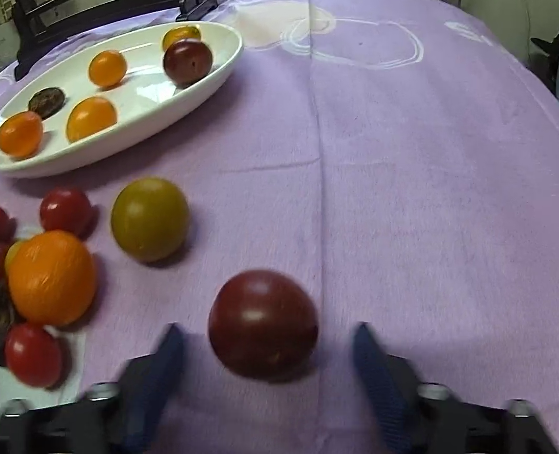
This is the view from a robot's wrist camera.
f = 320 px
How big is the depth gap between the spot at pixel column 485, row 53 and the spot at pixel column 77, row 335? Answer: about 160 mm
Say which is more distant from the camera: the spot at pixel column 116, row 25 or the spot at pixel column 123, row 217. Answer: the spot at pixel column 116, row 25
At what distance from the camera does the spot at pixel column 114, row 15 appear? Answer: about 390 mm
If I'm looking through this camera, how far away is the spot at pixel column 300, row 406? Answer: about 105 mm
